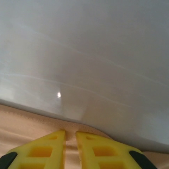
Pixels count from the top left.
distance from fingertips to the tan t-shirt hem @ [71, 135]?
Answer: 6 mm, roughly.
